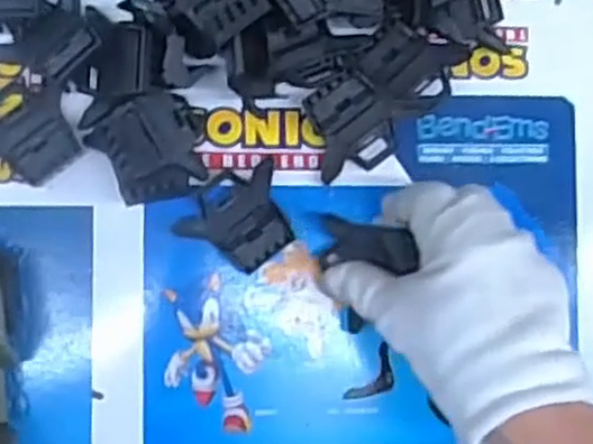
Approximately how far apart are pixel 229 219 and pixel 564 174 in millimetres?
203

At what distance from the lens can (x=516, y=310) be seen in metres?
0.406

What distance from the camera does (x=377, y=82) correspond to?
1.608 ft

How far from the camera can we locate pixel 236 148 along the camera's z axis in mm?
486

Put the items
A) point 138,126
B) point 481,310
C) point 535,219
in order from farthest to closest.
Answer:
1. point 535,219
2. point 138,126
3. point 481,310

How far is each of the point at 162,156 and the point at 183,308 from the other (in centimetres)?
9.1

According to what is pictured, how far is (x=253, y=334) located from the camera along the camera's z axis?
19.10 inches

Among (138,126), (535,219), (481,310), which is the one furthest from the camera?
(535,219)

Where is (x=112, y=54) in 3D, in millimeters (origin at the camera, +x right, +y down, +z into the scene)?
(-102, -93, 455)

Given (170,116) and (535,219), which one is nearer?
(170,116)

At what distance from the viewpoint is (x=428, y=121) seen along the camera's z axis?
505 mm

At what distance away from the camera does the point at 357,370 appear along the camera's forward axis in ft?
1.601

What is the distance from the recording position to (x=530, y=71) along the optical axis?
51.4 centimetres

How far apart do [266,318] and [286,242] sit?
0.155ft

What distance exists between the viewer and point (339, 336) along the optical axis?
1.601ft

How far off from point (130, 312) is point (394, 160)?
177 millimetres

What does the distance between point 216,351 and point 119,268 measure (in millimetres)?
73

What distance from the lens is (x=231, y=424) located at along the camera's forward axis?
18.91 inches

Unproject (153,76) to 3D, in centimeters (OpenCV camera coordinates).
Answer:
(-7.7, -7.8, 44.4)

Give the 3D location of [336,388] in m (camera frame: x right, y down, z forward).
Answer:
(0.022, 0.097, 0.488)

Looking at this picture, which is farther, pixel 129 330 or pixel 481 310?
pixel 129 330

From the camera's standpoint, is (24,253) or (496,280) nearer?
(496,280)

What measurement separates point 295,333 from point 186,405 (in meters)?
0.075
